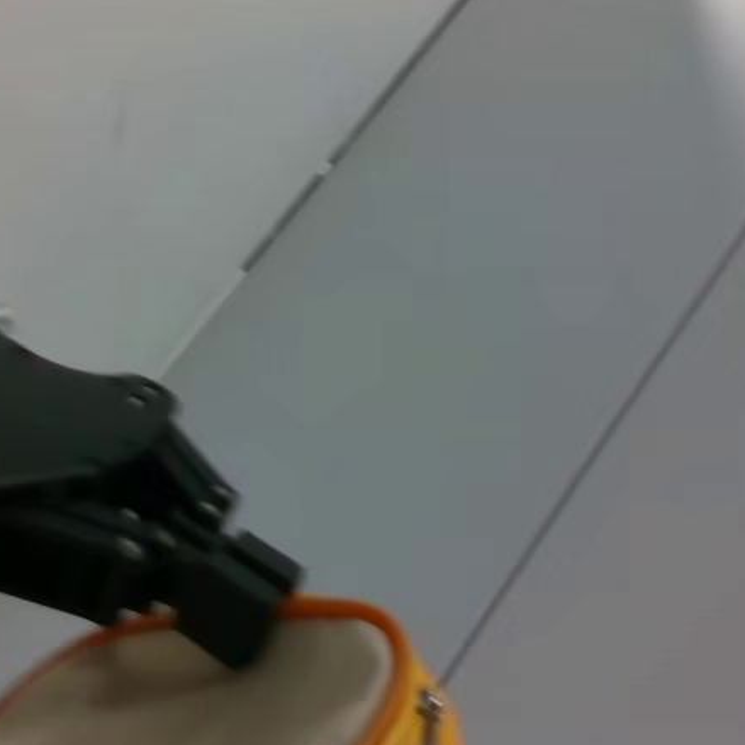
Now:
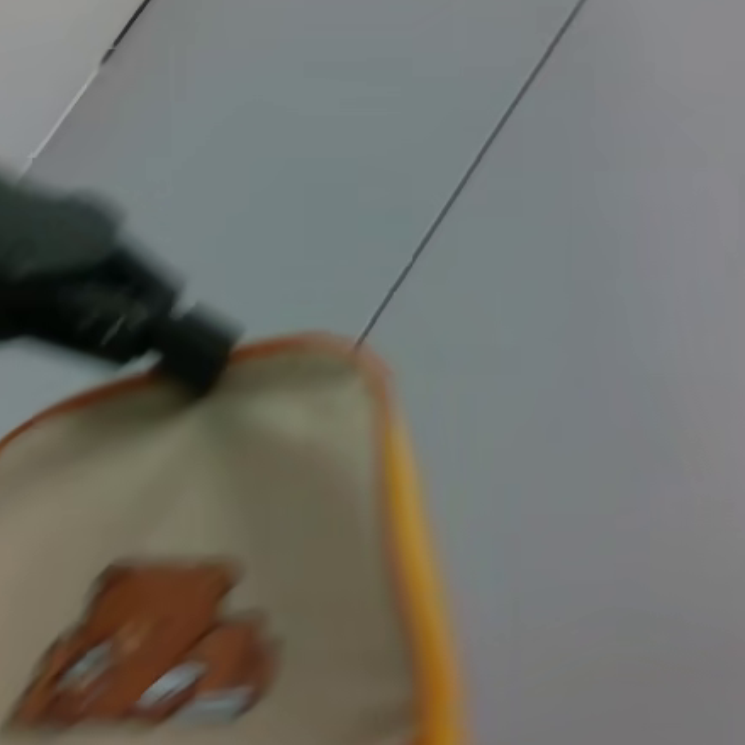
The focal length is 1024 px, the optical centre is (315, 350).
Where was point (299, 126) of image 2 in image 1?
[427, 354]
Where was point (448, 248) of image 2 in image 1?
[598, 498]
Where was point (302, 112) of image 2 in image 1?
[431, 340]
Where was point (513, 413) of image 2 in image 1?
[685, 717]
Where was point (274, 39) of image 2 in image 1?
[404, 264]
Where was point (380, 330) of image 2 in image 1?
[514, 594]
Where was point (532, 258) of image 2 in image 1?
[703, 516]
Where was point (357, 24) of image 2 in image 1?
[494, 248]
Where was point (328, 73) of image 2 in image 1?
[461, 299]
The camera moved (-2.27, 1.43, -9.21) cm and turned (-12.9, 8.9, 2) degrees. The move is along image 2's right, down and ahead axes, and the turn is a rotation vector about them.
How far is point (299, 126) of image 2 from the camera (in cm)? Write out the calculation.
In image 1: (427, 354)
Lens distortion: small
Without the rotation = (427, 354) rotated by (12.9, -8.9, -2) degrees = (264, 119)
Parallax in x = 264 - 299 = -35 px
Pixels from centre = 264 - 315 = -51 px
Depth = (focal length * move right - pixels from centre * move ahead) / parallax = (1024 * (-2.27) - (-51) * (-9.21)) / (-35) = (-2324.48 - 469.71) / (-35) = -2794.19 / (-35) = 79.8 cm
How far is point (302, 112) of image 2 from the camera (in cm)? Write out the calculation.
In image 1: (431, 340)
Lens distortion: small
Without the rotation = (431, 340) rotated by (12.9, -8.9, -2) degrees = (267, 104)
Parallax in x = 267 - 302 = -35 px
Pixels from centre = 267 - 315 = -48 px
Depth = (focal length * move right - pixels from centre * move ahead) / parallax = (1024 * (-2.27) - (-48) * (-9.21)) / (-35) = (-2324.48 - 442.08) / (-35) = -2766.56 / (-35) = 79.0 cm
